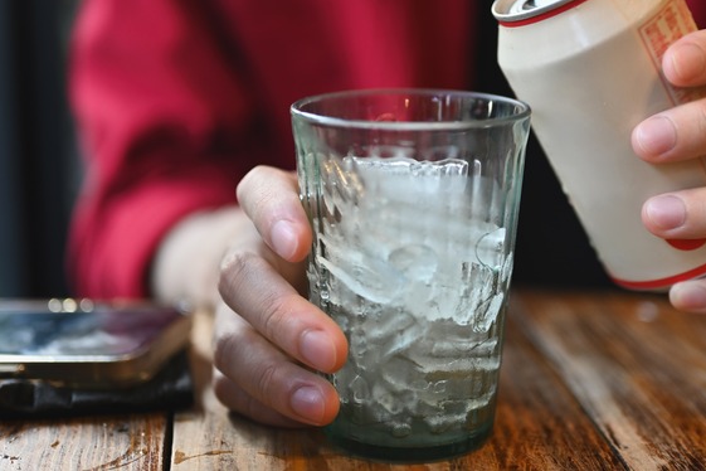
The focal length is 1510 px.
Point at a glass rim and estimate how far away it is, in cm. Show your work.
Location: (407, 126)
Endpoints: (291, 108), (530, 111)
Span in the image = sqrt((530 - 291)^2 + (111 - 108)^2) = 239 px
Real span ≈ 8.0 cm
Depth = focal length * real span / span in the image = 1510 * 8.0 / 239 = 50.5 cm
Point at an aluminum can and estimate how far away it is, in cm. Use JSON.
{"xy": [605, 95], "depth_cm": 50.2}
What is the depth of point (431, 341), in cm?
49.6
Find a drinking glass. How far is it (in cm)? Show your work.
Location: (412, 258)
Endpoints: (407, 90), (419, 460)
Span in the image = sqrt((419 - 407)^2 + (460 - 90)^2) = 370 px
Real span ≈ 12.2 cm
Depth = focal length * real span / span in the image = 1510 * 12.2 / 370 = 49.8 cm
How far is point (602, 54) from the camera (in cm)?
49.4
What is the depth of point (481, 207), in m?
0.495
